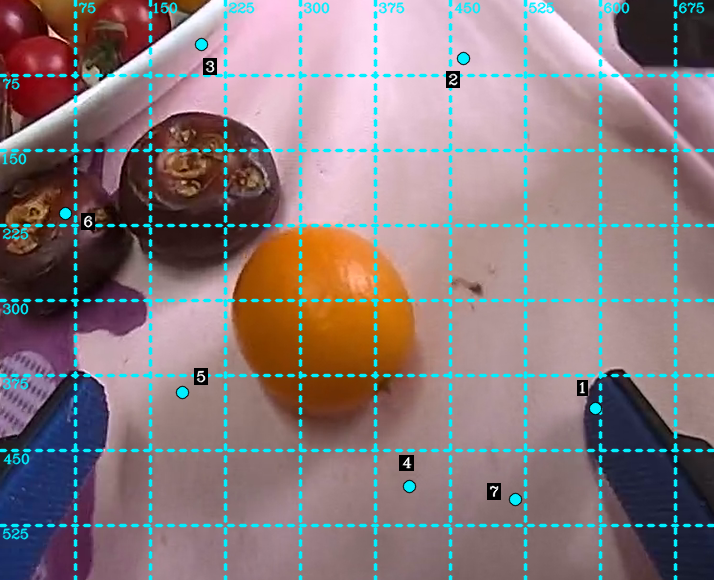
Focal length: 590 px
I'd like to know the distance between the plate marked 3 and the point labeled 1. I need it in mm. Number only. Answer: 140
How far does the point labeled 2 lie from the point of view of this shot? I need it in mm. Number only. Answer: 173
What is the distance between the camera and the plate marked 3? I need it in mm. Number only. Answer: 155
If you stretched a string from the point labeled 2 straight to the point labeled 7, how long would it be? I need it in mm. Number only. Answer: 131
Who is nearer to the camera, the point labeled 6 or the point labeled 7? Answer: point labeled 7
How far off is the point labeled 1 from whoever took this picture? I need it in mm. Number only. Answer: 109
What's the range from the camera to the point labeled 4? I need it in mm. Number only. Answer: 115
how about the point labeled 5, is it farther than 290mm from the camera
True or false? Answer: False.
